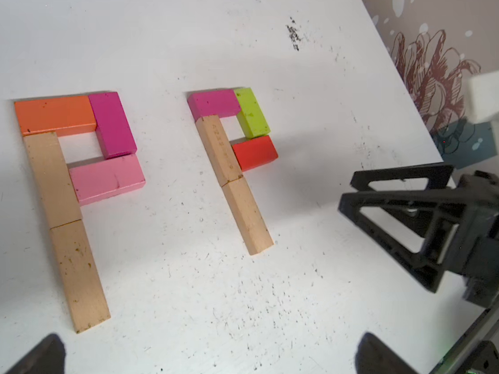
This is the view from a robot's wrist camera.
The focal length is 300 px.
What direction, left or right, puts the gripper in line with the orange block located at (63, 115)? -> left
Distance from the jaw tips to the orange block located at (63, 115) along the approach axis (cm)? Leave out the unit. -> 19.5
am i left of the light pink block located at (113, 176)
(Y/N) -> N
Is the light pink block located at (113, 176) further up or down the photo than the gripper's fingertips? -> up
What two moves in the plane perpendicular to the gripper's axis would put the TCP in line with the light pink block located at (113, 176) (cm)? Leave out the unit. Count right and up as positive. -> -8.3, -3.1
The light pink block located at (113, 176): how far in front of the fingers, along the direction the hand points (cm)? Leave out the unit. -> 17.4
